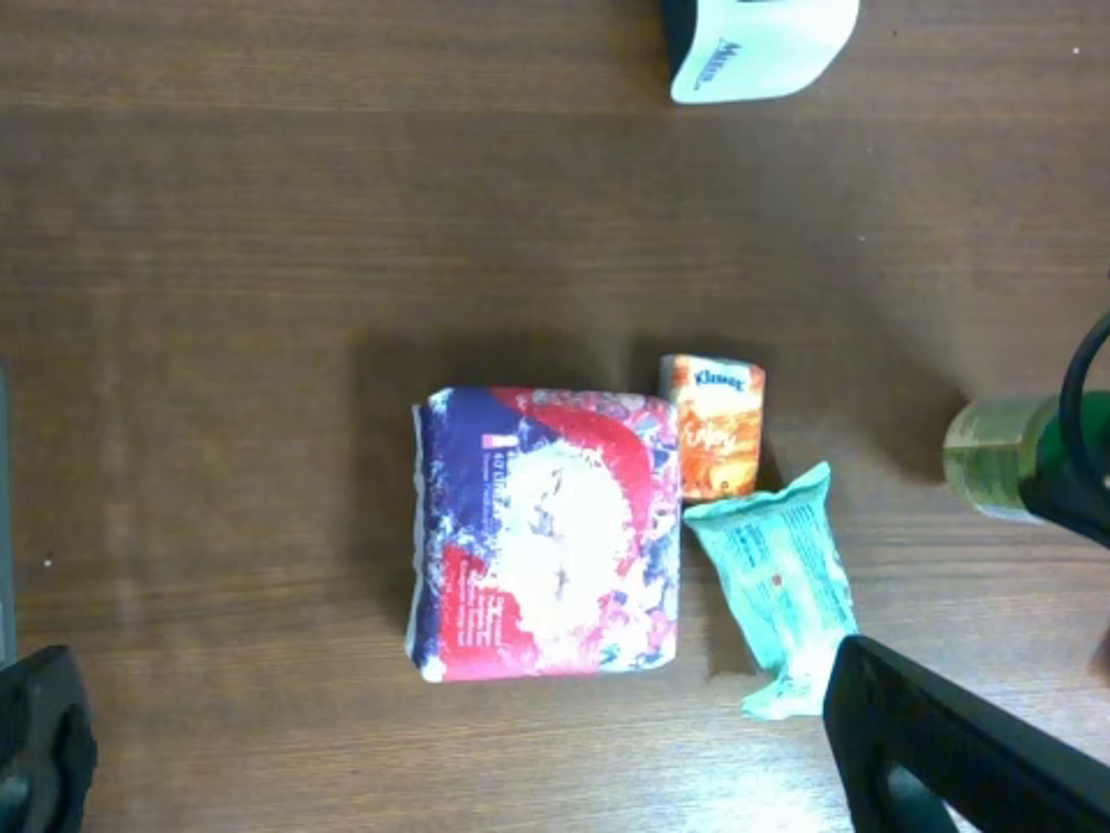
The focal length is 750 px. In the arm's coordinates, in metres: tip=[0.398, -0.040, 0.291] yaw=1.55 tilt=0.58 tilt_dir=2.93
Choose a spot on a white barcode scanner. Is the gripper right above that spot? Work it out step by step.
White barcode scanner: at (755, 47)
Where the gripper would land: (389, 543)
Offset right in the image ~ 0.183 m
Offset up in the image ~ 0.260 m
Image right, in the arm's axes = (cos(yaw), sin(yaw)) = (cos(1.55), sin(1.55)) = (0.021, 1.000)
Image up, in the arm's axes = (-sin(yaw), cos(yaw)) = (-1.000, 0.021)
Move = offset right * image right + offset up * image up = 0.183 * (0.021, 1.000) + 0.260 * (-1.000, 0.021) = (-0.256, 0.188) m
Goal = tip + move = (0.398, -0.040) + (-0.256, 0.188) = (0.142, 0.148) m
Distance to move = sqrt((-0.256)**2 + 0.188**2) = 0.318 m
Lined up (within 0.02 m)? 0.318 >= 0.02, so no
